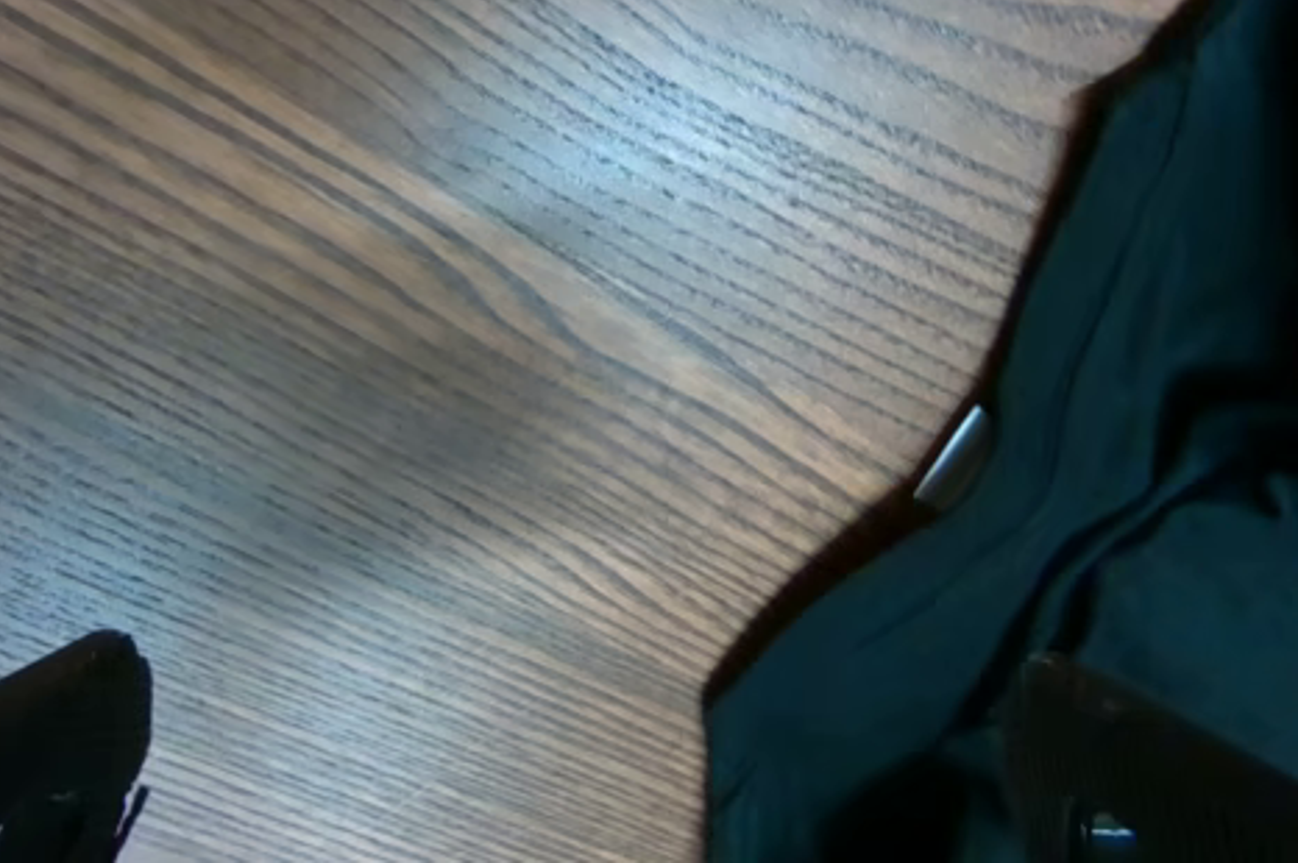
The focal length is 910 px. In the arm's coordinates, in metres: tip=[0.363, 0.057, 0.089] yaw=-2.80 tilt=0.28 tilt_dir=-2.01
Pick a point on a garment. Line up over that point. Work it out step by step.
Garment: at (1207, 530)
Going straight down, the gripper lands at: (487, 407)
Error right in the image ≈ 0.182 m
Error up in the image ≈ -0.041 m
Image right, in the arm's axes = (cos(yaw), sin(yaw)) = (cos(-2.80), sin(-2.80)) = (-0.942, -0.335)
Image up, in the arm's axes = (-sin(yaw), cos(yaw)) = (0.335, -0.942)
Move = error right × image right + error up × image up = 0.182 × (-0.942, -0.335) + (-0.041) × (0.335, -0.942) = (-0.185, -0.022) m
New position = tip + move = (0.363, 0.057) + (-0.185, -0.022) = (0.178, 0.035) m
Length of the move = √((-0.185)² + (-0.022)²) = 0.186 m
Lined up before moving (within 0.02 m)? 0.186 ≥ 0.02, so no
